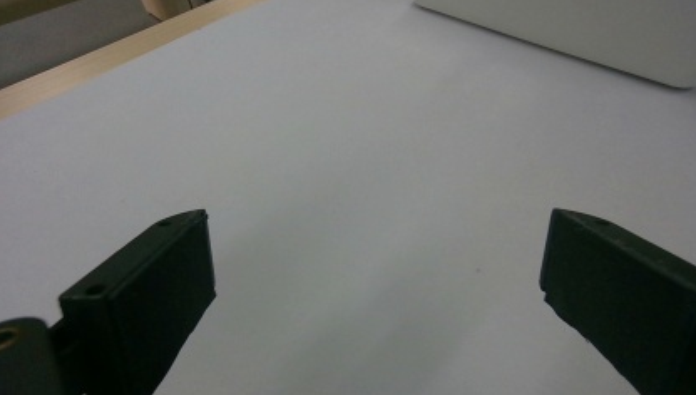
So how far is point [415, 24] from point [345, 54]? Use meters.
About 0.09 metres
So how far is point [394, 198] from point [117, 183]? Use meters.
About 0.18 metres
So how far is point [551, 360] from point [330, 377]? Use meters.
About 0.10 metres
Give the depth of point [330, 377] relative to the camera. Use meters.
About 0.16 metres
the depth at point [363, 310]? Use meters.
About 0.18 metres
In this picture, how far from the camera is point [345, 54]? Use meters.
About 0.34 metres
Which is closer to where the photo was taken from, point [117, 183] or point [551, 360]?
Point [551, 360]
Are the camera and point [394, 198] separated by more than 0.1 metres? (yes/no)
Yes
